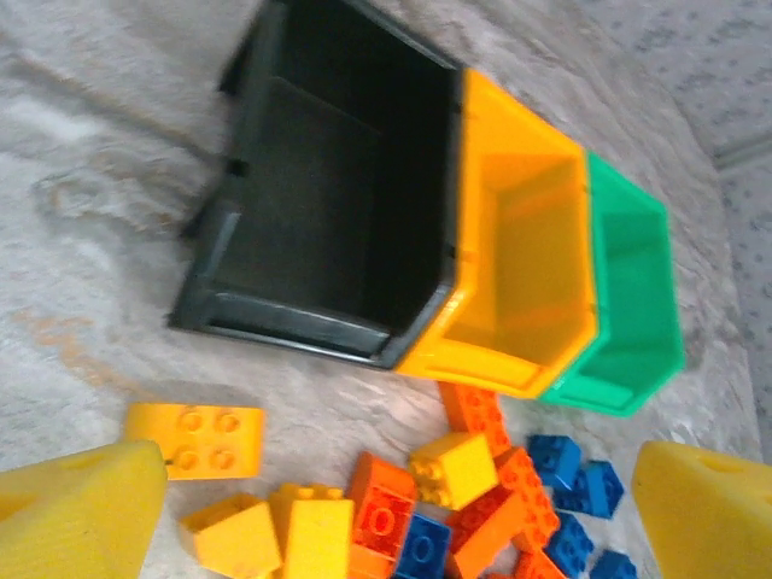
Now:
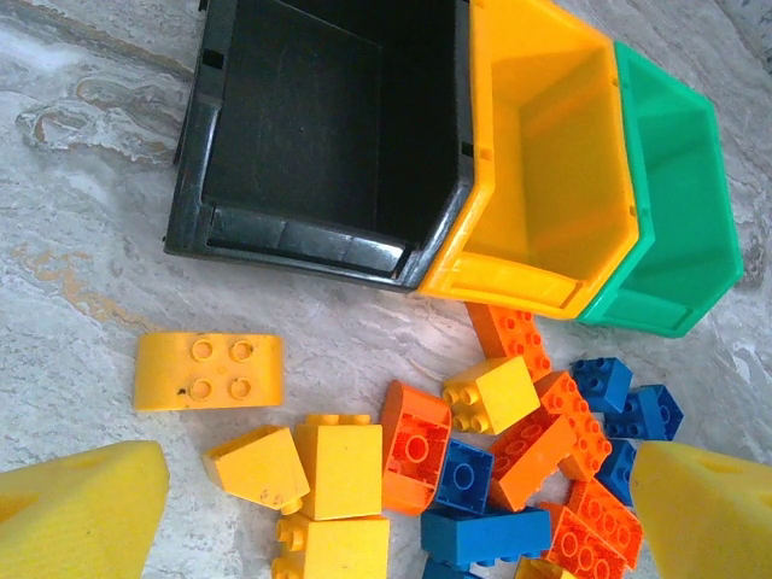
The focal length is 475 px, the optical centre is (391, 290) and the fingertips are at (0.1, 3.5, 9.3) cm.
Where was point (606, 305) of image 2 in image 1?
[562, 388]
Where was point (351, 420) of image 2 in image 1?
[324, 494]
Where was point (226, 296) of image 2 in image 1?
[214, 365]
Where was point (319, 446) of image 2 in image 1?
[292, 521]
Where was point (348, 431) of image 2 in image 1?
[321, 505]
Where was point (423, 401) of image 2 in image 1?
[391, 473]
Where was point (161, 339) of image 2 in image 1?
[153, 410]
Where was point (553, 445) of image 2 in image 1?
[506, 520]
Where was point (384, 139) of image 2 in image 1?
[373, 220]
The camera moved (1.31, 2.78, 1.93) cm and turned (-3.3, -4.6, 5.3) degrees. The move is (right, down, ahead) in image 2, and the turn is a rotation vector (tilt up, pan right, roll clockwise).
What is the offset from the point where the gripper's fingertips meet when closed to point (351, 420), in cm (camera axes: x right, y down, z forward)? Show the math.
Same point in image 1: (324, 494)
Lens distortion: small
With the camera's turn undone = (324, 494) rotated by (3.3, 4.6, -5.3) degrees = (381, 465)
Parallax in y = 465 − 420 = 45 px
Pixels from centre = 465 − 290 = 175 px
Depth = (focal length × move down − pixels from centre × move ahead) / parallax = (475 × 2.78 − 175 × 1.93) / 45 = (1320.5 − 337.75) / 45 = 982.75 / 45 = 21.8 cm
Right of the camera = (x − centre x) × depth / focal length = (351 − 391) × 21.8 / 475 = -1.8 cm
Down from the camera = (y − centre y) × depth / focal length = (420 − 290) × 21.8 / 475 = 6.0 cm
Offset = (right, down, depth) − fingertips = (-1.8, 6.0, 21.8) − (0.1, 3.5, 9.3) = (-1.9, 2.5, 12.5) cm
Between the fingers? no
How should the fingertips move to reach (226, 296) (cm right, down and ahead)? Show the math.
Same point in image 1: (214, 365)
Lens distortion: small
With the camera's turn undone = (214, 365) rotated by (3.3, 4.6, -5.3) degrees = (264, 349)
Parallax in y = 349 − 296 = 53 px
Pixels from centre = 349 − 290 = 59 px
Depth = (focal length × move down − pixels from centre × move ahead) / parallax = (475 × 2.78 − 59 × 1.93) / 53 = (1320.5 − 113.87) / 53 = 1206.63 / 53 = 22.8 cm
Right of the camera = (x − centre x) × depth / focal length = (226 − 391) × 22.8 / 475 = -7.9 cm
Down from the camera = (y − centre y) × depth / focal length = (296 − 290) × 22.8 / 475 = 0.3 cm
Offset = (right, down, depth) − fingertips = (-7.9, 0.3, 22.8) − (0.1, 3.5, 9.3) = (-8.0, -3.2, 13.5) cm
Between the fingers? no
